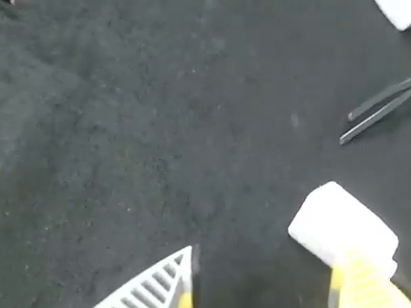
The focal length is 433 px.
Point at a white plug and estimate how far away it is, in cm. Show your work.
Pixel: (343, 229)
Opposite edges: (304, 201), (393, 274)
Size in pixels = sqrt((393 - 304)^2 + (274 - 201)^2) = 115 px
Physical size: about 5.7 cm
Distance = focal length * physical size / size in pixels = 433 * 5.7 / 115 = 21.5 cm
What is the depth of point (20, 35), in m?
0.217
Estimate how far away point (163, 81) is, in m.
0.231
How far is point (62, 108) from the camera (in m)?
0.210
